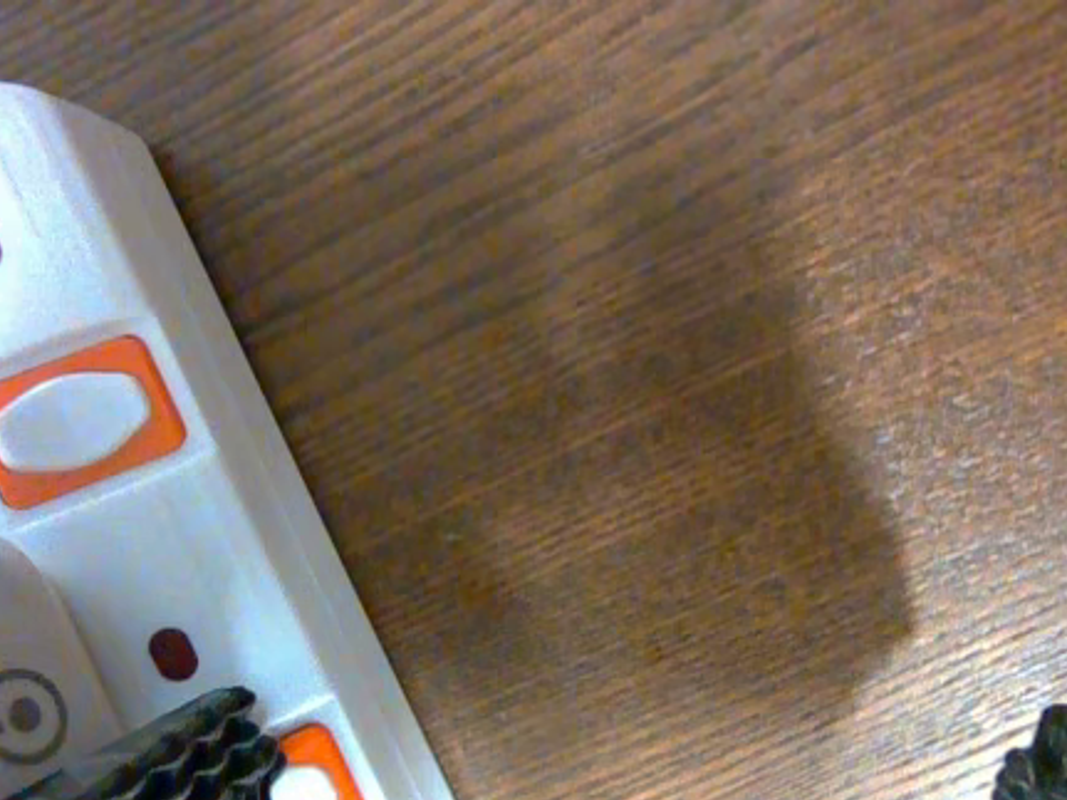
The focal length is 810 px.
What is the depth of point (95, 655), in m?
0.096
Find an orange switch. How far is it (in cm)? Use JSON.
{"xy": [70, 422], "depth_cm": 9.8}
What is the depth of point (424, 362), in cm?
11.9
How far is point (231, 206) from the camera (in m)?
0.119
